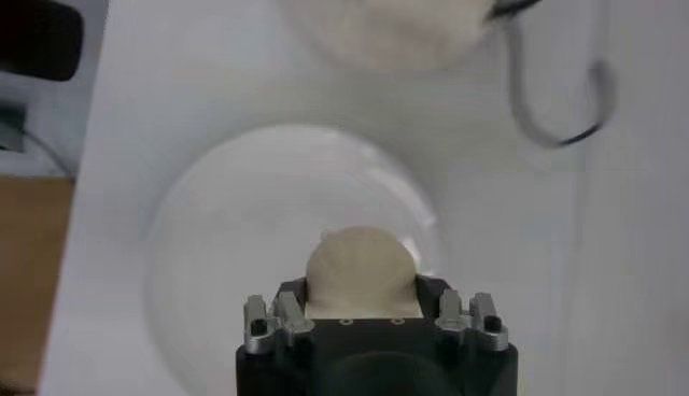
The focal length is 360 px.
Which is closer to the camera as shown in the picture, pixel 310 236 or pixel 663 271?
pixel 310 236

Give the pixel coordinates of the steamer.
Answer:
[393, 32]

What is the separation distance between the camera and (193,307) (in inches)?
14.17

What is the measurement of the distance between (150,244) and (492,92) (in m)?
0.433

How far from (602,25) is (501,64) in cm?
17.8

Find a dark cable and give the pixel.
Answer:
[582, 136]

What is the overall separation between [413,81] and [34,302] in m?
1.158

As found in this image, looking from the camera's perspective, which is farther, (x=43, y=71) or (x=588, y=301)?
(x=43, y=71)

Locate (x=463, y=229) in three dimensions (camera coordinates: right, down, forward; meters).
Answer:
(0.144, 0.031, 0.439)

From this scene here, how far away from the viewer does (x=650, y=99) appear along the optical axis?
1.674 feet

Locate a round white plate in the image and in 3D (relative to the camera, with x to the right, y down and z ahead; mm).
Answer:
[226, 203], at (-125, -1, 368)

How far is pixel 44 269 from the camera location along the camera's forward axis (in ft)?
3.178

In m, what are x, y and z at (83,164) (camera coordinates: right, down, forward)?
(-0.260, -0.040, 0.346)

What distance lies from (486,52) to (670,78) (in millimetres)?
306

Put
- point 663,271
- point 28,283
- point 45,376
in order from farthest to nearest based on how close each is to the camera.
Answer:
point 28,283 → point 663,271 → point 45,376

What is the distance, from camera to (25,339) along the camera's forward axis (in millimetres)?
959

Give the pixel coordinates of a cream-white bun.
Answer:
[359, 271]

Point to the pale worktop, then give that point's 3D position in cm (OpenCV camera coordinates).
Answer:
(129,129), at (-22.0, -7.6, 35.6)

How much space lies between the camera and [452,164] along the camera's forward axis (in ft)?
1.434

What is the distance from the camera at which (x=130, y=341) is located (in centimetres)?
35.3

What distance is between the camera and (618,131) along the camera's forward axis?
19.55 inches

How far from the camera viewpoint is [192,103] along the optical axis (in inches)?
14.57
